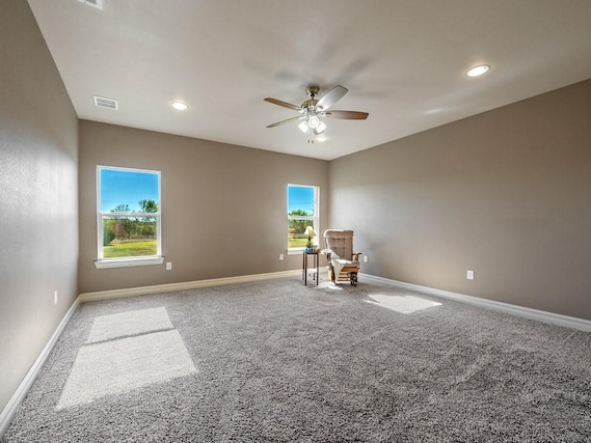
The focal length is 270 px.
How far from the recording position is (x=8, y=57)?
1566 millimetres

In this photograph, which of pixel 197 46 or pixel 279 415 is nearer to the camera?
pixel 279 415

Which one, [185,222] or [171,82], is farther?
[185,222]

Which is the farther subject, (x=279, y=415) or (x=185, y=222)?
(x=185, y=222)

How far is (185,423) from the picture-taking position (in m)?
1.51

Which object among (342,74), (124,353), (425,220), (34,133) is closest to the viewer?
(34,133)

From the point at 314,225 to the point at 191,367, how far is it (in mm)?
4534

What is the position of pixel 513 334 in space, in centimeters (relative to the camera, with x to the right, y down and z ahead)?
(225, 117, 289)

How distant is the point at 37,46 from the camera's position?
6.66 feet

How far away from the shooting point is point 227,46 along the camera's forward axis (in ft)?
7.54

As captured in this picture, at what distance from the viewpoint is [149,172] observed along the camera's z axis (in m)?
4.36

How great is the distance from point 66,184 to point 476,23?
426 centimetres

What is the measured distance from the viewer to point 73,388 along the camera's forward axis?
1.81 metres

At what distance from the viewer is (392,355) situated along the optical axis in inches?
93.1

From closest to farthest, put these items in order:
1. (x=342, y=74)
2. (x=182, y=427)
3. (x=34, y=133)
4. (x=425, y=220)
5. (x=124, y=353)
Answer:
(x=182, y=427) < (x=34, y=133) < (x=124, y=353) < (x=342, y=74) < (x=425, y=220)

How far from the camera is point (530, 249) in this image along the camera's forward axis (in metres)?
3.41

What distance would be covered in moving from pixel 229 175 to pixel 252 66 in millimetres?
2668

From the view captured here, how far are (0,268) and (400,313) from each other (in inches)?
145

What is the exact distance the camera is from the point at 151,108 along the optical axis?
3487 millimetres

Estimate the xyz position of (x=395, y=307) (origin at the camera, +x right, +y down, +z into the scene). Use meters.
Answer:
(1.34, 1.16, 3.71)

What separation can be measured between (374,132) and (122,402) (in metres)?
4.57

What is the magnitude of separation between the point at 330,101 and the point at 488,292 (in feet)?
10.8

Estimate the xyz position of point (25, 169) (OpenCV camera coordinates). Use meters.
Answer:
(-1.85, -0.36, 1.79)
